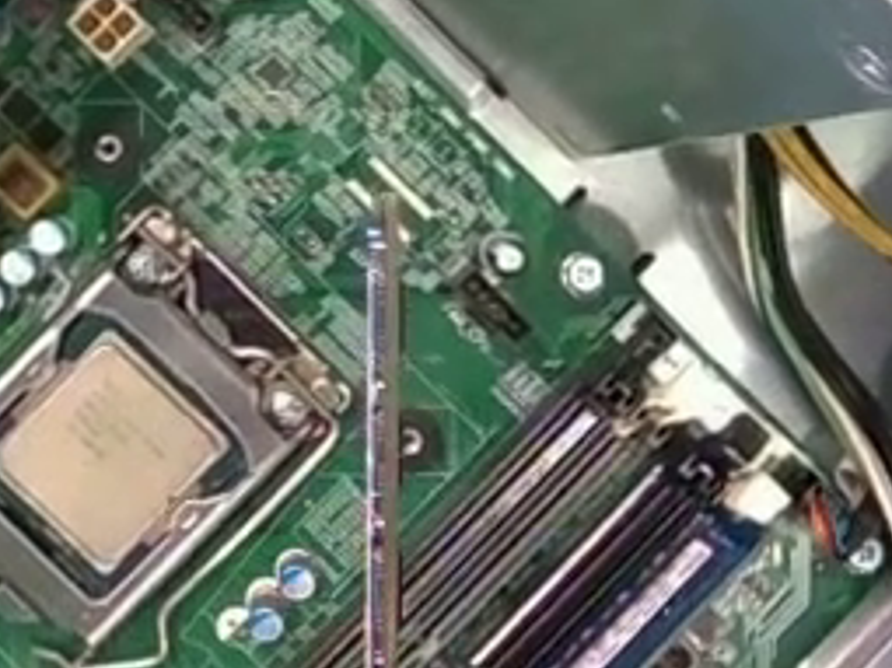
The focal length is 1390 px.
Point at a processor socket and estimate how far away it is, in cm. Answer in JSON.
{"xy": [169, 403], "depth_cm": 24.4}
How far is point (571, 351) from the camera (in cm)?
25.2
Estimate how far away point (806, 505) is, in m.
0.247
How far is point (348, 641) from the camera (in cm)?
24.4
